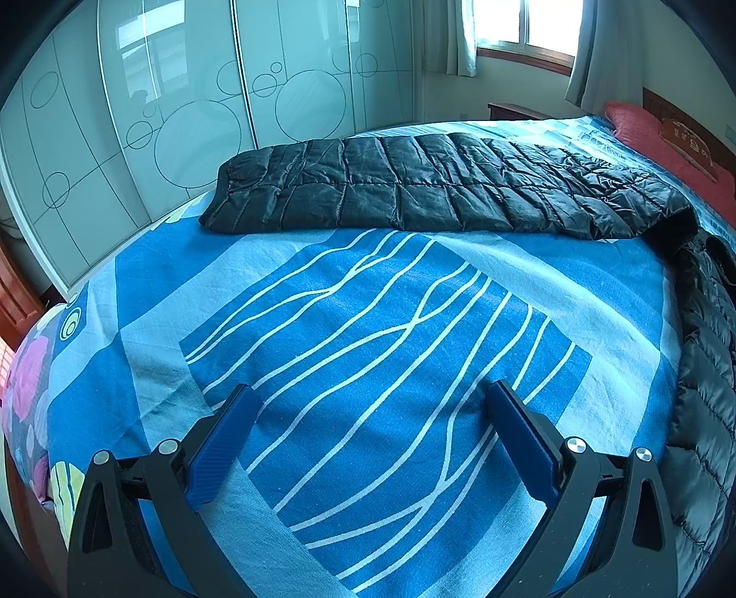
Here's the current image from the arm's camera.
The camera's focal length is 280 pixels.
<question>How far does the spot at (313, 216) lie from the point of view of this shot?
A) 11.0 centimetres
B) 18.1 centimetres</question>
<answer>B) 18.1 centimetres</answer>
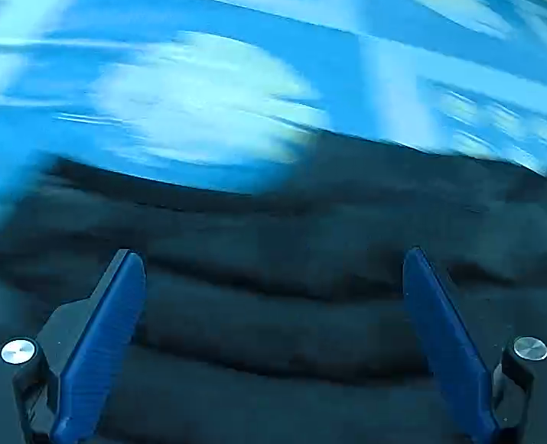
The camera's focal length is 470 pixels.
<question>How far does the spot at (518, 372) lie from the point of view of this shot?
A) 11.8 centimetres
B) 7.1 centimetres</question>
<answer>B) 7.1 centimetres</answer>
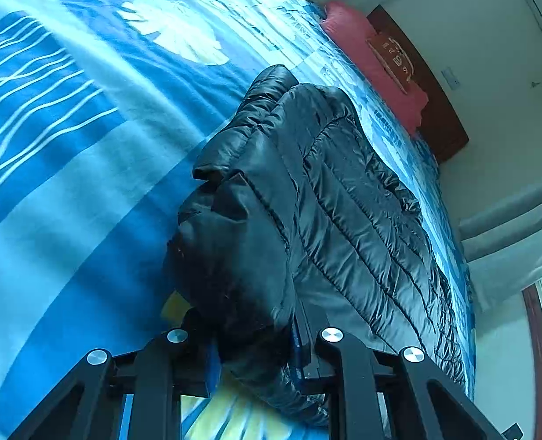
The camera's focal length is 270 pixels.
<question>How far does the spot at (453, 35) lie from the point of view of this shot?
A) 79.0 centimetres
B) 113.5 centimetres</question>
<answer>B) 113.5 centimetres</answer>
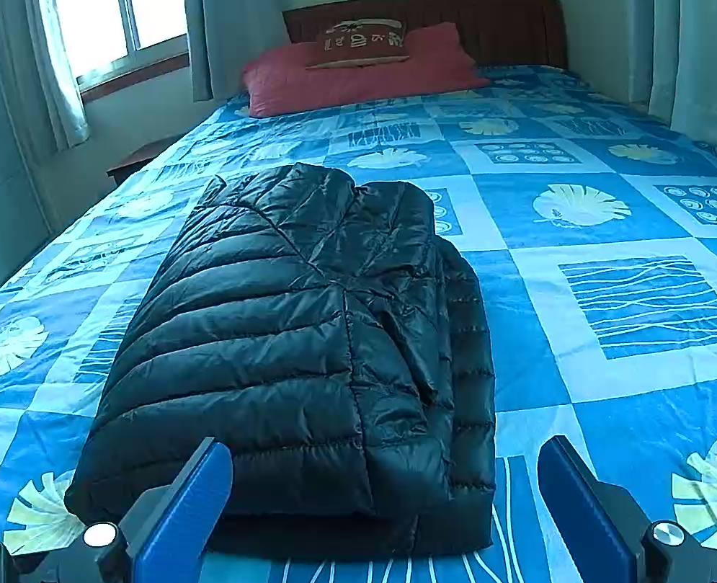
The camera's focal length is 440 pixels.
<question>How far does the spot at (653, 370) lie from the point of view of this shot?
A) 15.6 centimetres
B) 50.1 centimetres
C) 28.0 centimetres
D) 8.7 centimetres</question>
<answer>C) 28.0 centimetres</answer>
